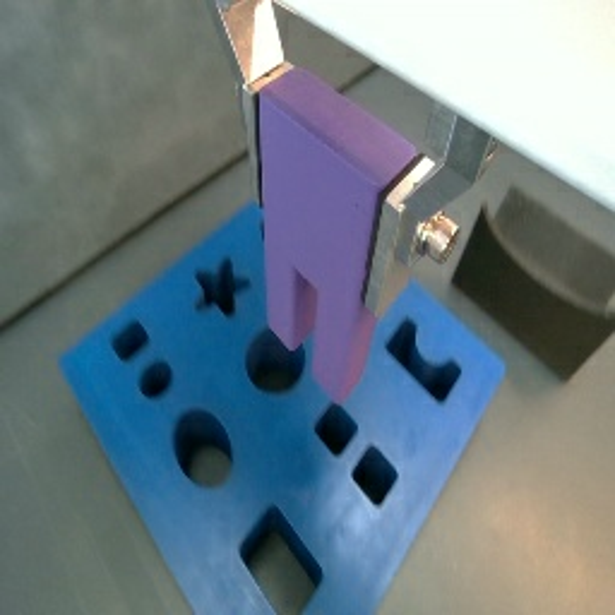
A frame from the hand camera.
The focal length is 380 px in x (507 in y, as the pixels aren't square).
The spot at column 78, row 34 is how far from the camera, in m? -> 0.344
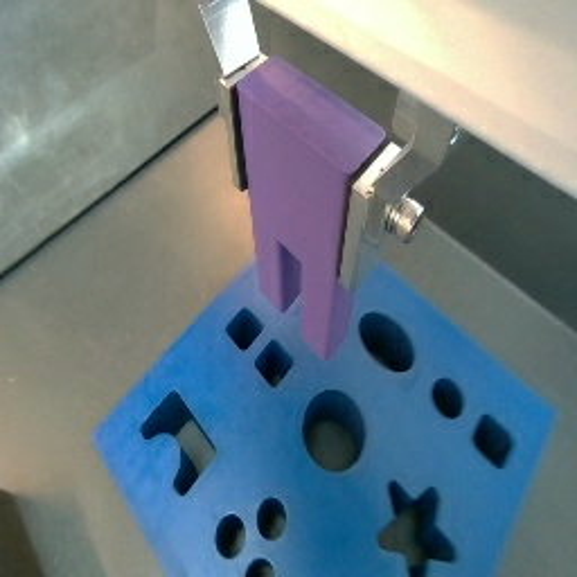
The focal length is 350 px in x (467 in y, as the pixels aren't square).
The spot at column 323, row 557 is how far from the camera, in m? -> 0.208
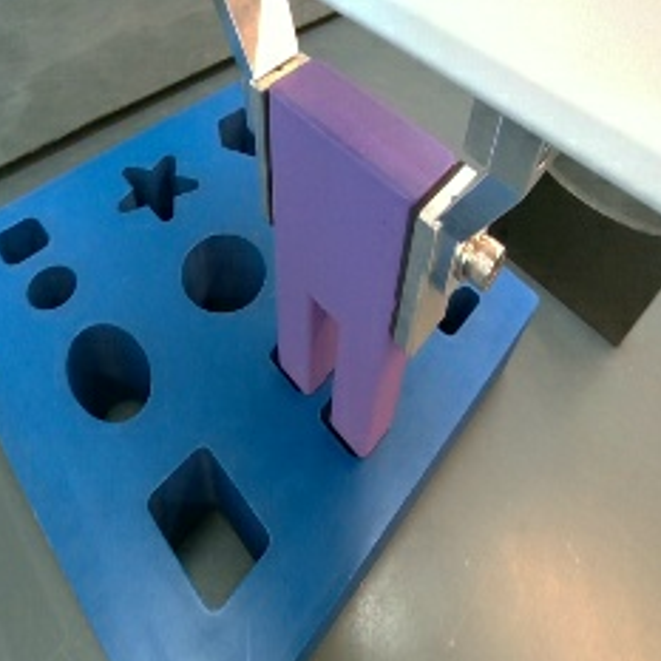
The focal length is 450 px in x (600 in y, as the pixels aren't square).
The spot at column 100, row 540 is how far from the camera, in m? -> 0.158
